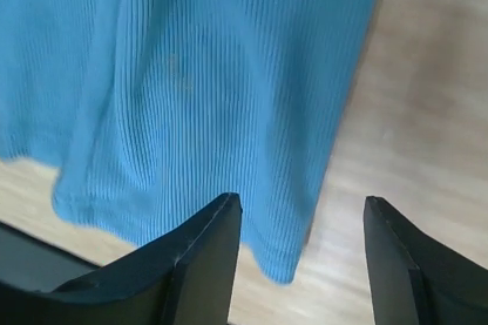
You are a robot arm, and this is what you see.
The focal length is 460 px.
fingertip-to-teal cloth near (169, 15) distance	3.2 inches.
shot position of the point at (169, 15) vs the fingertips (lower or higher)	Higher.
